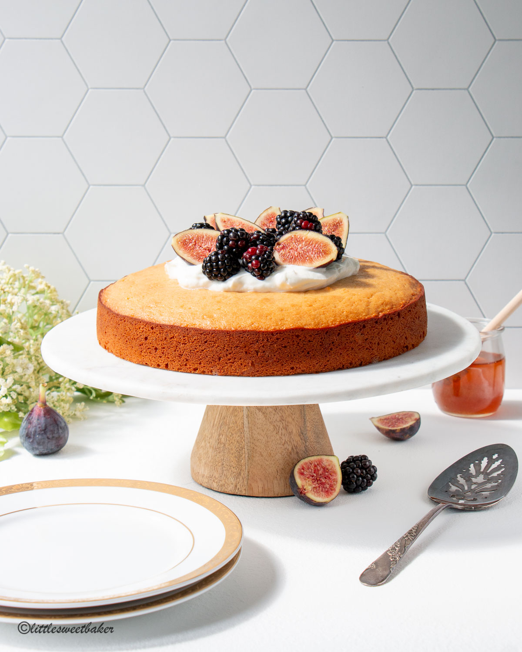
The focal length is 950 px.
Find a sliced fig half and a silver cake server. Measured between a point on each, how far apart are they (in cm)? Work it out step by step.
Sliced fig half: pixel (305, 249), depth ≈ 65.2 cm
Silver cake server: pixel (456, 493), depth ≈ 64.6 cm
Offset across the image ≈ 19.6 cm
Depth offset = 65.2 - 64.6 = 0.6 cm
Distance = √(offset across the image² + depth offset²) = √(19.6² + 0.6²) = 19.6 cm
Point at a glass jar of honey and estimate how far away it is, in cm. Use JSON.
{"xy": [476, 380], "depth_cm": 81.6}
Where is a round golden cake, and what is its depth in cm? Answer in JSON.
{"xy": [261, 325], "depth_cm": 60.5}
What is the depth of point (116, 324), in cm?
64.4
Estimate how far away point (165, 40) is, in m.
0.884
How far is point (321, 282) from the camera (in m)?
0.645
